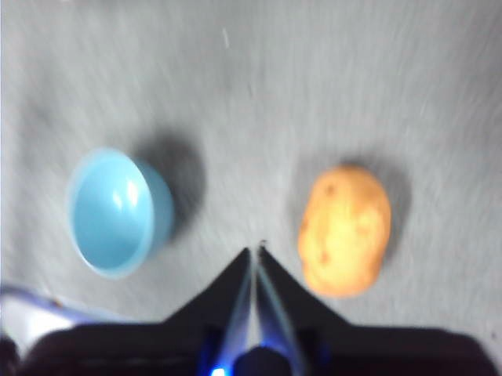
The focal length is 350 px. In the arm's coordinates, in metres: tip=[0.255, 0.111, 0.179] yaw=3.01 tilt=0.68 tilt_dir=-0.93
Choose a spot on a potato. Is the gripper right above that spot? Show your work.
Potato: at (344, 230)
Spot straight below the gripper: (343, 241)
Error right in the picture ≈ 0.002 m
Error up in the picture ≈ 0.007 m
Picture right, in the arm's axes = (cos(yaw), sin(yaw)) = (cos(3.01), sin(3.01)) = (-0.991, 0.131)
Picture up, in the arm's axes = (-sin(yaw), cos(yaw)) = (-0.131, -0.991)
Move = error right × picture right + error up × picture up = 0.002 × (-0.991, 0.131) + 0.007 × (-0.131, -0.991) = (-0.003, -0.007) m
New position = tip + move = (0.255, 0.111) + (-0.003, -0.007) = (0.252, 0.104) m
Distance to move = √((-0.003)² + (-0.007)²) = 0.008 m
Lined up (within 0.02 m)? 0.008 < 0.02, so yes
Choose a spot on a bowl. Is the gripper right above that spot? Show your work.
Bowl: at (118, 212)
Spot straight below the gripper: (343, 241)
Error right in the picture ≈ -0.268 m
Error up in the picture ≈ 0.022 m
Picture right, in the arm's axes = (cos(yaw), sin(yaw)) = (cos(3.01), sin(3.01)) = (-0.991, 0.131)
Picture up, in the arm's axes = (-sin(yaw), cos(yaw)) = (-0.131, -0.991)
Move = error right × picture right + error up × picture up = -0.268 × (-0.991, 0.131) + 0.022 × (-0.131, -0.991) = (0.263, -0.057) m
New position = tip + move = (0.255, 0.111) + (0.263, -0.057) = (0.518, 0.054) m
Distance to move = √(0.263² + (-0.057)²) = 0.269 m
Lined up (within 0.02 m)? 0.269 ≥ 0.02, so no
